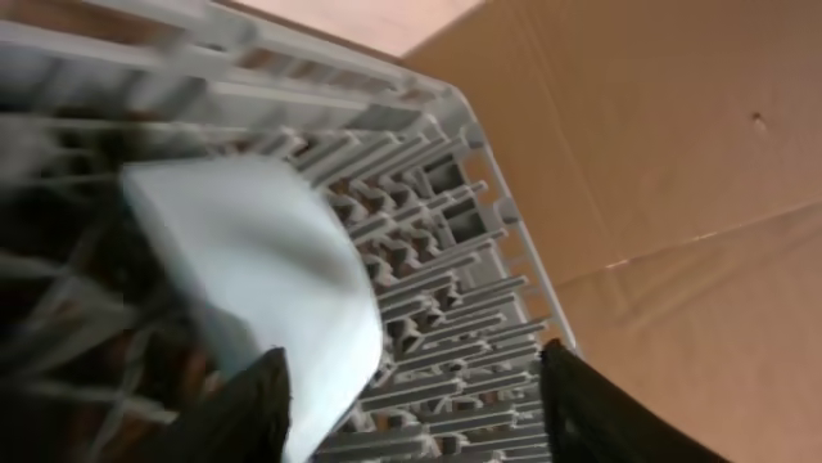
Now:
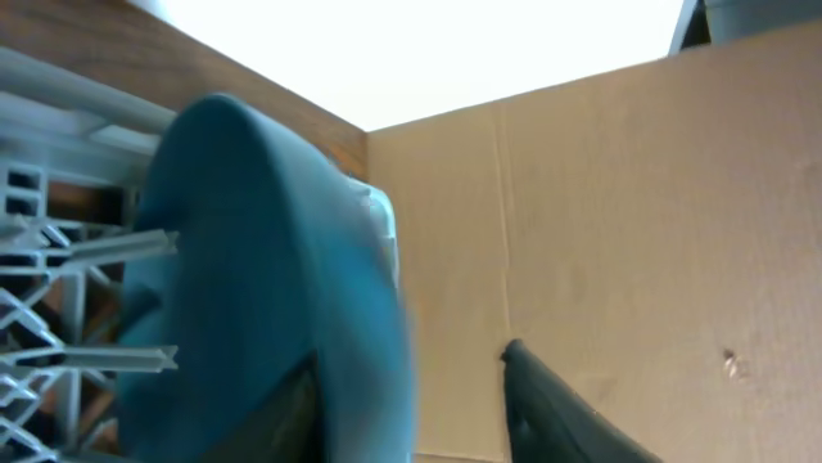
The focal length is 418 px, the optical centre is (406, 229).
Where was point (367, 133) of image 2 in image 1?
[400, 57]
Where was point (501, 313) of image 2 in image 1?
[569, 160]
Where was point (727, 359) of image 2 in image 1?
[755, 119]
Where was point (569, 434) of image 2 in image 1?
on the gripper
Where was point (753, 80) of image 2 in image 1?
out of view
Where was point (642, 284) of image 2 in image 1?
[677, 91]
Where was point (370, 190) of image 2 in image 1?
[451, 91]
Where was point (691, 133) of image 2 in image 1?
out of view
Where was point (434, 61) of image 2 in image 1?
out of view
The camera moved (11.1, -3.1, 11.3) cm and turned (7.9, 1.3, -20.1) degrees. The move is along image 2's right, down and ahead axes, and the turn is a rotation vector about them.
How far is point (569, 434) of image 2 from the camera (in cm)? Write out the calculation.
Same point in image 1: it moves with the camera, so can't triangulate
Depth: about 6.1 cm
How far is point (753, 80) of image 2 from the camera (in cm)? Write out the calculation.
Same point in image 1: out of view, so can't triangulate
Depth: about 37.5 cm
